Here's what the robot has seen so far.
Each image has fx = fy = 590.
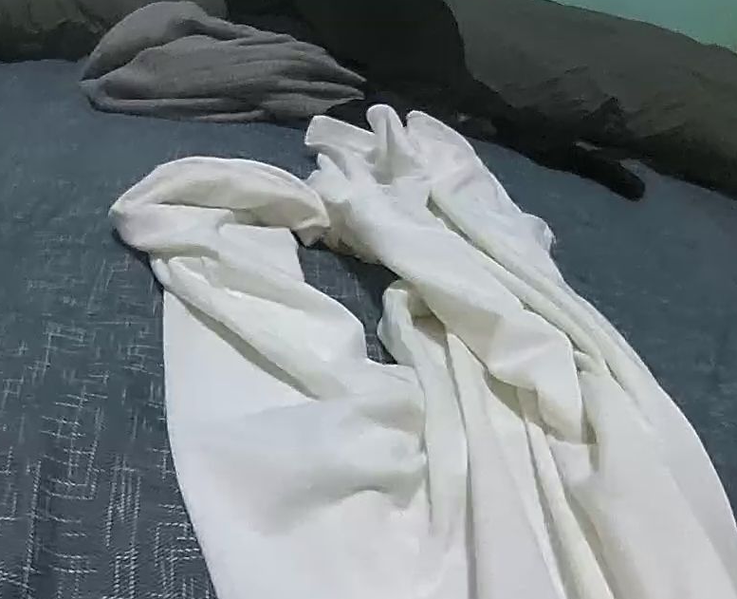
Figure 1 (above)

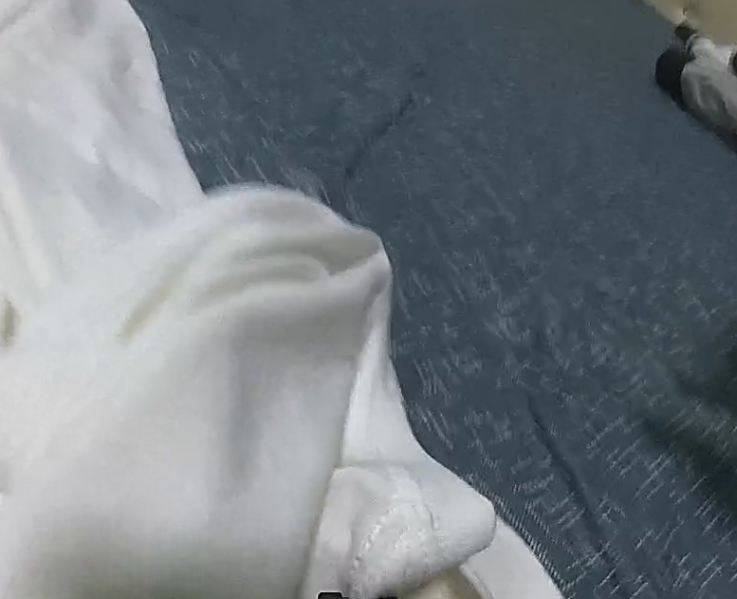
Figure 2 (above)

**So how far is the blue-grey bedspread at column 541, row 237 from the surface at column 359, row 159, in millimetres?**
Best guess: 90 mm.

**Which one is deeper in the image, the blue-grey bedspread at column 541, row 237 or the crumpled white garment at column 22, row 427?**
The blue-grey bedspread.

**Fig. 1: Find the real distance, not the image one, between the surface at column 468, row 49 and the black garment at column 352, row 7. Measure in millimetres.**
Straight line: 203 mm.

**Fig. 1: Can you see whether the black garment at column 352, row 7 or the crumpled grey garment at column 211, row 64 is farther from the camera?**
The black garment is further away.

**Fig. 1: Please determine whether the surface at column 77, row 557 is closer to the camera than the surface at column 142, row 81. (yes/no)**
yes

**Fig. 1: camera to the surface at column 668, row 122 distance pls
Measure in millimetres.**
Depth: 913 mm.

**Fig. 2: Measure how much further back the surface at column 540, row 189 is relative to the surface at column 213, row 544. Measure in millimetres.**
The gap is 193 mm.

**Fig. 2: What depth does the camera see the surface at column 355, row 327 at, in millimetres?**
About 149 mm from the camera.

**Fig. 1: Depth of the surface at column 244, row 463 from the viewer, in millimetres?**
I'd estimate 186 mm.

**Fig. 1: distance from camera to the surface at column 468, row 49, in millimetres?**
The camera is 814 mm from the surface at column 468, row 49.

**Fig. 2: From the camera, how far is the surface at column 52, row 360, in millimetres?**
Estimated at 124 mm.

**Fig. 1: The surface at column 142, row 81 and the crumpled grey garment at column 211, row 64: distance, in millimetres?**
About 69 mm apart.

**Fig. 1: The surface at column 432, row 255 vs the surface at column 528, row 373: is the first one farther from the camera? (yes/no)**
yes

